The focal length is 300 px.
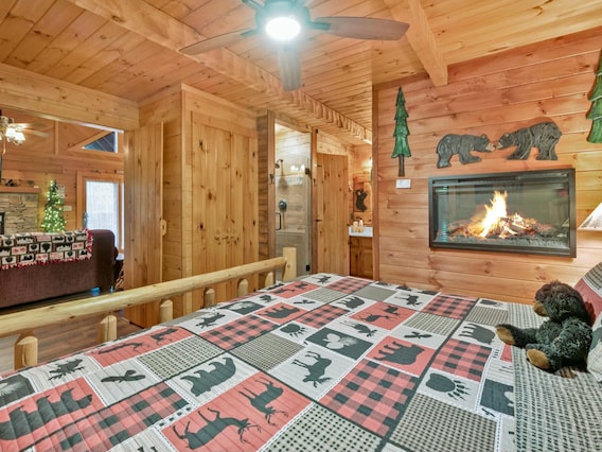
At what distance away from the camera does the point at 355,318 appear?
1561 mm

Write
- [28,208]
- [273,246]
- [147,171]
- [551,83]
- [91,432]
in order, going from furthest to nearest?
1. [28,208]
2. [273,246]
3. [147,171]
4. [551,83]
5. [91,432]

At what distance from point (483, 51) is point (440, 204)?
4.31 feet

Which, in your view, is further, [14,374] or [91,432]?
[14,374]

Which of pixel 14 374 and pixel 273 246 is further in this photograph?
pixel 273 246

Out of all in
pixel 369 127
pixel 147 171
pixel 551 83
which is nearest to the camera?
pixel 551 83

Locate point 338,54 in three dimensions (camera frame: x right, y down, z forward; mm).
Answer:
(305, -1407, 2517)

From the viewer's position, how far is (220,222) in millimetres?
3245

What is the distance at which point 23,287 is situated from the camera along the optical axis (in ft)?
12.2

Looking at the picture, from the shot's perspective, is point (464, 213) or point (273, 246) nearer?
point (464, 213)

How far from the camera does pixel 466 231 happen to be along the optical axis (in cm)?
288

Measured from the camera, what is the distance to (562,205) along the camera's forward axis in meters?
2.47

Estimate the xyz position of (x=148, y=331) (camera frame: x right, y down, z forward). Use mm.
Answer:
(-711, 491, 1391)

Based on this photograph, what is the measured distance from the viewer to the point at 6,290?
3568mm

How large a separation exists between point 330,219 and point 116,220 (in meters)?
6.41

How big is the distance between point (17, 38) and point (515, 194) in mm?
3985

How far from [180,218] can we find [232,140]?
1065 millimetres

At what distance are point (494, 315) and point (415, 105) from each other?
2.22 meters

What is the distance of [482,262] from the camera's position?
2.81 m

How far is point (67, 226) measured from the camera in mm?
7166

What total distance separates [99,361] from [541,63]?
3.52 metres

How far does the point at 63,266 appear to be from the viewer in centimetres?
406

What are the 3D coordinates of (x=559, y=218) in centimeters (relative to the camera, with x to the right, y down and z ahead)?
(203, -6, 249)
